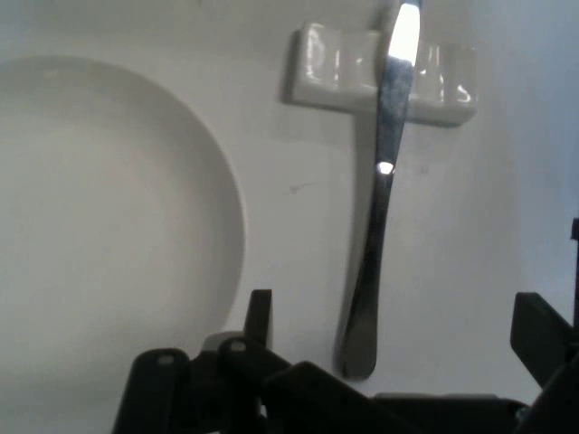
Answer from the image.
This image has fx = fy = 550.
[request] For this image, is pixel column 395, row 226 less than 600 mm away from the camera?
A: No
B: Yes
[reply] B: Yes
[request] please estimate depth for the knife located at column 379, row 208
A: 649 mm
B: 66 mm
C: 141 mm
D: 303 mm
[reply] D: 303 mm
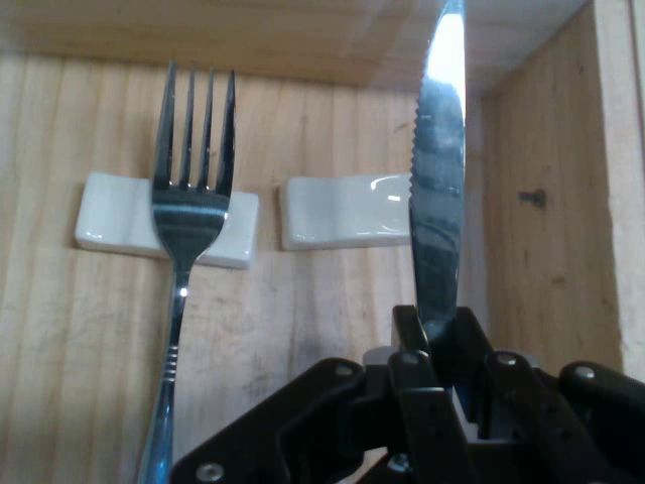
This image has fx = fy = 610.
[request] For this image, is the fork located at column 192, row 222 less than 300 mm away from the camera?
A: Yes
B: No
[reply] A: Yes
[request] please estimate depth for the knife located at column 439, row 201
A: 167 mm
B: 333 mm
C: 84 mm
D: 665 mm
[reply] A: 167 mm
